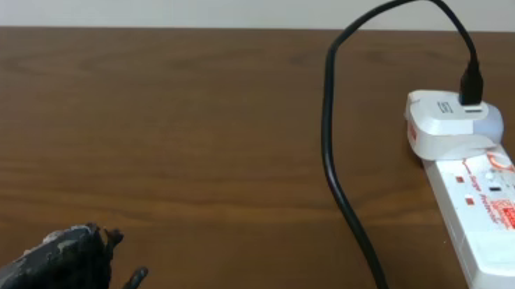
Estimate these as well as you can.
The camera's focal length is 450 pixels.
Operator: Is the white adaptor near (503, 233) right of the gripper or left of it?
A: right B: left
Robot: A
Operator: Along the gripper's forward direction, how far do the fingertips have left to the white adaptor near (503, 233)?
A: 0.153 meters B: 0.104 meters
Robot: A
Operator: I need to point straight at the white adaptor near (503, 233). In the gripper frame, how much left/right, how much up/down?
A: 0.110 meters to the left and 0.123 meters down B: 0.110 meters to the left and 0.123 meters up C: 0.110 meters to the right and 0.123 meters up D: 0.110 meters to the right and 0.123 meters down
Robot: D
